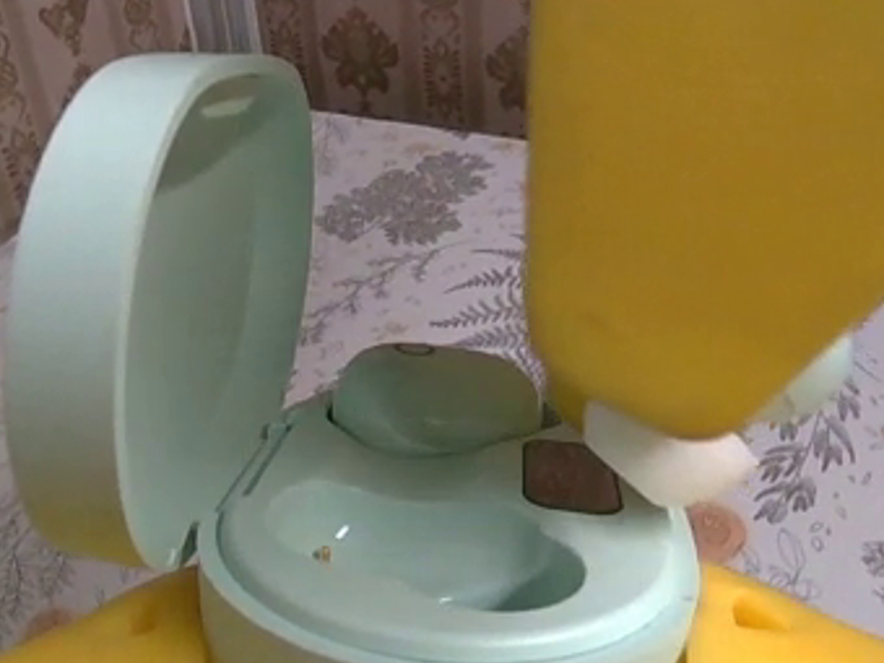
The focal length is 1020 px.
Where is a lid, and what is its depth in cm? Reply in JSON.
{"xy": [165, 243], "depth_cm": 8.9}
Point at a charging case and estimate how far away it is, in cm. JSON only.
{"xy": [448, 612], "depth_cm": 6.6}
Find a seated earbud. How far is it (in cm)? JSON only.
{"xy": [412, 399], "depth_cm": 9.6}
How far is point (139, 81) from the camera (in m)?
0.07
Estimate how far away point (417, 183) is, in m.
0.66
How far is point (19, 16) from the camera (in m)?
0.65
